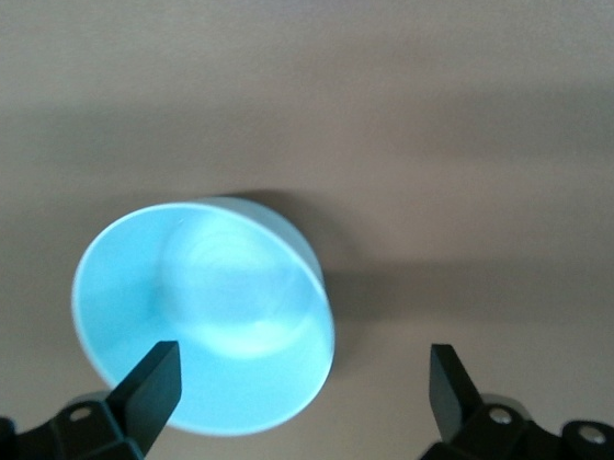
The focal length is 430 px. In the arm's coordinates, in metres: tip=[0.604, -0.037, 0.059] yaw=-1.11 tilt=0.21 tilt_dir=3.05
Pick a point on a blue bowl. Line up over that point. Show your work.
Blue bowl: at (203, 312)
Spot straight below the gripper: (327, 279)
Gap right in the picture ≈ -0.069 m
Gap up in the picture ≈ -0.022 m
Picture right, in the arm's axes = (cos(yaw), sin(yaw)) = (cos(-1.11), sin(-1.11)) = (0.445, -0.896)
Picture up, in the arm's axes = (-sin(yaw), cos(yaw)) = (0.896, 0.445)
Move = gap right × picture right + gap up × picture up = -0.069 × (0.445, -0.896) + (-0.022) × (0.896, 0.445) = (-0.050, 0.052) m
Goal = tip + move = (0.604, -0.037) + (-0.050, 0.052) = (0.554, 0.015) m
Distance to move = √((-0.050)² + 0.052²) = 0.072 m
Already lined up (within 0.02 m)? 0.072 ≥ 0.02, so no
